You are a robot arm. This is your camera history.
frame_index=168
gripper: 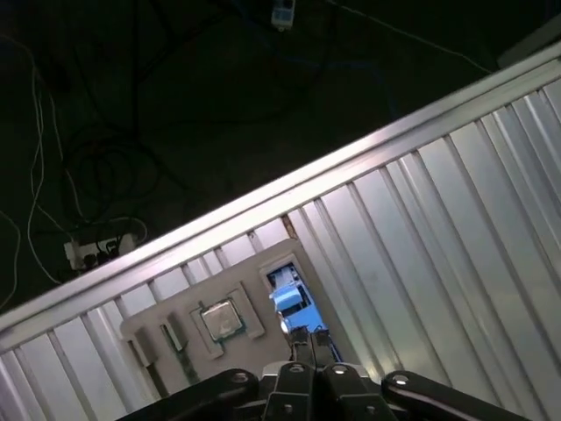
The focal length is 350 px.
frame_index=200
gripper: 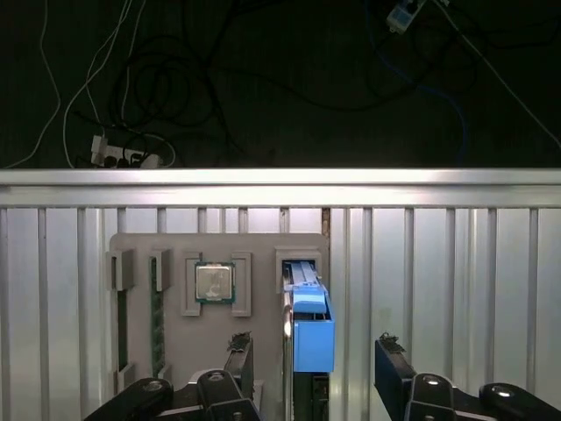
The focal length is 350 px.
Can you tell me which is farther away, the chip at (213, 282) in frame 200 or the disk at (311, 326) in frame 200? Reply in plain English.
Of the chip at (213, 282) in frame 200 and the disk at (311, 326) in frame 200, the camera is farther from the chip.
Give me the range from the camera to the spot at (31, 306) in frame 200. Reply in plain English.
The camera depth at the spot at (31, 306) in frame 200 is 13.4 inches.
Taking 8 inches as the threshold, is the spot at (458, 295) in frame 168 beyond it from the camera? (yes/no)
yes
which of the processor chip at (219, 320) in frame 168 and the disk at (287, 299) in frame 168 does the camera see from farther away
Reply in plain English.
Of the pair the processor chip at (219, 320) in frame 168 and the disk at (287, 299) in frame 168, the one farther out is the processor chip.
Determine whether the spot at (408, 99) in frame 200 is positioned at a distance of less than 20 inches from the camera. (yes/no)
no
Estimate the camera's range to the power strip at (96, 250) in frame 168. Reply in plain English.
The distance between the lens and the power strip at (96, 250) in frame 168 is 45.6 inches.
